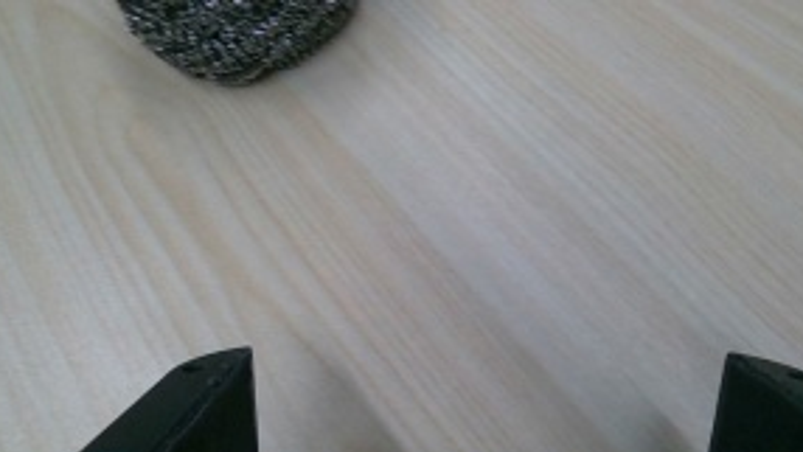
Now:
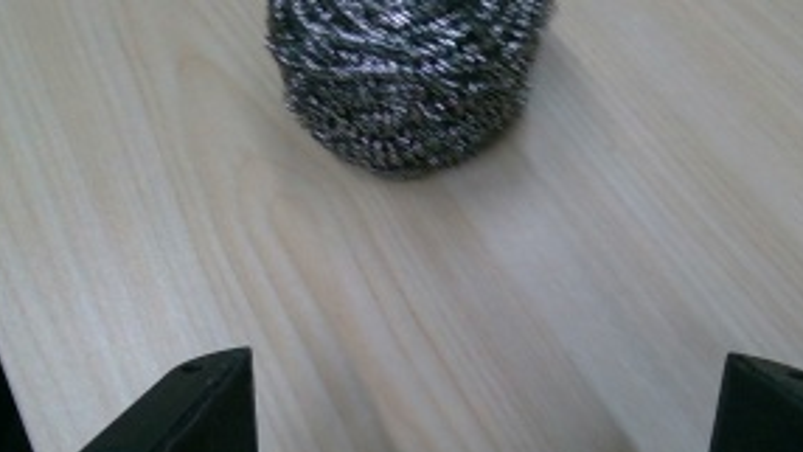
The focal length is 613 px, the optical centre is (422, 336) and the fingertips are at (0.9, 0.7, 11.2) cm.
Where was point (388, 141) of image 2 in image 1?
[215, 39]
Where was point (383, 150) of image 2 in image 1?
[213, 50]
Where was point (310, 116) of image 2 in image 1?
[143, 30]
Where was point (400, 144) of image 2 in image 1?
[226, 41]
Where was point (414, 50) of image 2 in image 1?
out of view
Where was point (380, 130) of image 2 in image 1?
[201, 27]
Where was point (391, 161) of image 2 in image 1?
[228, 65]
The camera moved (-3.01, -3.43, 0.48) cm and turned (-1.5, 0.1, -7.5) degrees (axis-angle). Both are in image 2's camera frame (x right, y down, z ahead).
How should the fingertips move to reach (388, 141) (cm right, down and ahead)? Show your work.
In image 1: (215, 39)
Lens distortion: small
Corrected for the turn = (215, 39) rotated by (1.5, -0.1, 7.5) degrees = (253, -6)
Parallax in y = -6 - 141 = -147 px
Pixels from centre = -6 - 336 = -342 px
Depth = (focal length × move down - pixels from centre × move ahead) / parallax = (613 × (-3.43) - (-342) × 0.48) / (-147) = (-2102.59 - (-164.16)) / (-147) = -1938.43 / (-147) = 13.2 cm
Right of the camera = (x - centre x) × depth / focal length = (388 - 422) × 13.2 / 613 = -0.7 cm
Down from the camera = (y - centre y) × depth / focal length = (141 - 336) × 13.2 / 613 = -4.2 cm
Offset = (right, down, depth) - fingertips = (-0.7, -4.2, 13.2) - (0.9, 0.7, 11.2) = (-1.6, -4.9, 2.0) cm
Between the fingers? no
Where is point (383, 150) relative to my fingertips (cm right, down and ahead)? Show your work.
In image 1: (213, 50)
Lens distortion: small
Corrected for the turn = (213, 50) rotated by (1.5, -0.1, 7.5) degrees = (250, 5)
Parallax in y = 5 - 150 = -145 px
Pixels from centre = 5 - 336 = -331 px
Depth = (focal length × move down - pixels from centre × move ahead) / parallax = (613 × (-3.43) - (-331) × 0.48) / (-145) = (-2102.59 - (-158.88)) / (-145) = -1943.71 / (-145) = 13.4 cm
Right of the camera = (x - centre x) × depth / focal length = (383 - 422) × 13.4 / 613 = -0.9 cm
Down from the camera = (y - centre y) × depth / focal length = (150 - 336) × 13.4 / 613 = -4.1 cm
Offset = (right, down, depth) - fingertips = (-0.9, -4.1, 13.4) - (0.9, 0.7, 11.2) = (-1.8, -4.8, 2.2) cm
Between the fingers? no
